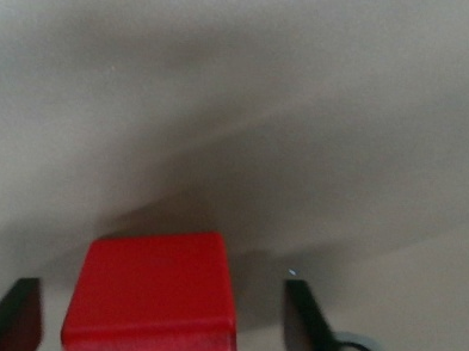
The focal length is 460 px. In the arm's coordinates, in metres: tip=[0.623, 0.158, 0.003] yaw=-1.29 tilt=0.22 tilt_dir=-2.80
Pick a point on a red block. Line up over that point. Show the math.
Red block: at (152, 306)
Where the gripper would land: (163, 294)
Error right in the picture ≈ -0.002 m
Error up in the picture ≈ 0.014 m, after correcting for the viewing angle (in raw pixels, the point is below the landing spot)
Picture right, in the arm's axes = (cos(yaw), sin(yaw)) = (cos(-1.29), sin(-1.29)) = (0.277, -0.961)
Picture up, in the arm's axes = (-sin(yaw), cos(yaw)) = (0.961, 0.277)
Move = error right × picture right + error up × picture up = -0.002 × (0.277, -0.961) + 0.014 × (0.961, 0.277) = (0.013, 0.006) m
Goal = tip + move = (0.623, 0.158) + (0.013, 0.006) = (0.636, 0.164) m
Distance to move = √(0.013² + 0.006²) = 0.014 m
Already lined up (within 0.02 m)? 0.014 < 0.02, so yes
